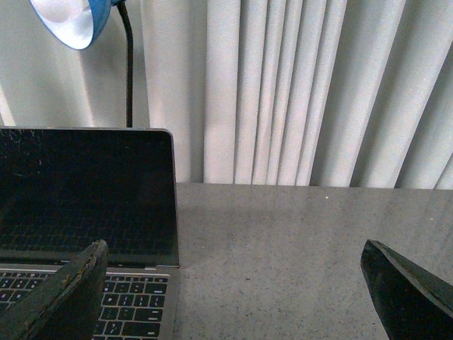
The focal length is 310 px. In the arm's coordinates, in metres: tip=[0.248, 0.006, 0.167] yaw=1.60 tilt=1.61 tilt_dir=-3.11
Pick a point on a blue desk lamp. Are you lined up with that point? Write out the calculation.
Blue desk lamp: at (80, 14)
Going straight down, the gripper lands: below the picture
Gap right in the picture ≈ -0.152 m
Gap up in the picture ≈ 0.328 m
Picture right, in the arm's axes = (cos(yaw), sin(yaw)) = (cos(1.60), sin(1.60)) = (-0.029, 1.000)
Picture up, in the arm's axes = (-sin(yaw), cos(yaw)) = (-1.000, -0.029)
Move = gap right × picture right + gap up × picture up = -0.152 × (-0.029, 1.000) + 0.328 × (-1.000, -0.029) = (-0.324, -0.162) m
Goal = tip + move = (0.248, 0.006) + (-0.324, -0.162) = (-0.076, -0.156) m
Distance to move = √((-0.324)² + (-0.162)²) = 0.362 m
Lined up (within 0.02 m)? 0.362 ≥ 0.02, so no
